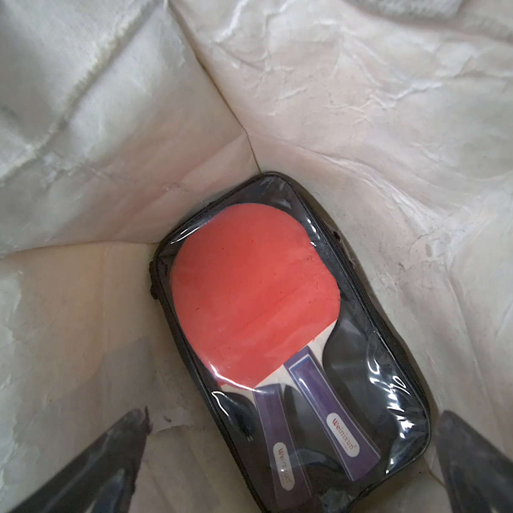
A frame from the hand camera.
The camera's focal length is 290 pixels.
I need the approach-axis distance from the fingertips to the red paddle at (255, 293). Tell me briefly.
Answer: Approx. 171 mm.
What side-to-side motion aligns the claw with the red paddle at (255, 293)? Tell me briefly.
Answer: 33 mm to the left, approximately.
